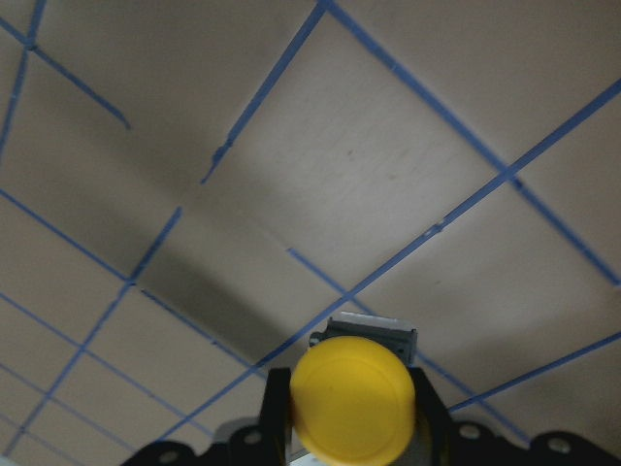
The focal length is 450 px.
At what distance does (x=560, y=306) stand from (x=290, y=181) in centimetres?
34.5

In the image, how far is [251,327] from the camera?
0.677 m

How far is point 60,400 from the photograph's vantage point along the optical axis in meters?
0.965

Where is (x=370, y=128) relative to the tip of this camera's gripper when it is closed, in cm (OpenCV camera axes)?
(4.7, -16.4, 29.9)

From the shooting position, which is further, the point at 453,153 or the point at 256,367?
the point at 256,367

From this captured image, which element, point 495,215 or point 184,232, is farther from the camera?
point 184,232

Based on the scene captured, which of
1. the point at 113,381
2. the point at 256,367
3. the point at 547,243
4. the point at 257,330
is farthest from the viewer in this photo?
the point at 113,381

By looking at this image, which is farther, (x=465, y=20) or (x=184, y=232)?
(x=184, y=232)

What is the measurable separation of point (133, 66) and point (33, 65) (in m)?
0.131

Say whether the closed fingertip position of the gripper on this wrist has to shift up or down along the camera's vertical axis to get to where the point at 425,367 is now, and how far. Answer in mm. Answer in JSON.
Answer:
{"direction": "down", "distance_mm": 131}

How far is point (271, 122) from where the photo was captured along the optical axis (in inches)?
18.97

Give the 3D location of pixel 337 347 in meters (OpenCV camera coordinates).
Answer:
(0.008, 0.036, 0.144)

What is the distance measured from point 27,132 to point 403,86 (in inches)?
18.51

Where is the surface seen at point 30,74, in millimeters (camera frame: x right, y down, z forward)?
(-328, -185, 522)

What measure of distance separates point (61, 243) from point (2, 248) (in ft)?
0.416

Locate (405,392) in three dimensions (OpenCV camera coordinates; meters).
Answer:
(0.028, 0.048, 0.137)

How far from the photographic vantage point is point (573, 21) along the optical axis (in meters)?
0.366

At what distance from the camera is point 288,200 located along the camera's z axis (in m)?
0.532

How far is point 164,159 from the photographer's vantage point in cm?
54.3

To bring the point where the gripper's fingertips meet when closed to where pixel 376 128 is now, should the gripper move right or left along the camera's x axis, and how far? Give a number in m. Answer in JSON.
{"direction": "right", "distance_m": 0.053}

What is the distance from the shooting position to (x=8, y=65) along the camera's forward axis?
0.522 m

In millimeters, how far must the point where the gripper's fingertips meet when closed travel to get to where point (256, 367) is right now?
600

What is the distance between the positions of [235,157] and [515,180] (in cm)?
30.1

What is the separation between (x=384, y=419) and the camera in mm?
134

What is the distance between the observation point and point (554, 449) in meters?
0.102

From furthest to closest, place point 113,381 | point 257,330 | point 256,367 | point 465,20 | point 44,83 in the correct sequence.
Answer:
point 113,381 → point 256,367 → point 257,330 → point 44,83 → point 465,20

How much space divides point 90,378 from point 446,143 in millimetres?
803
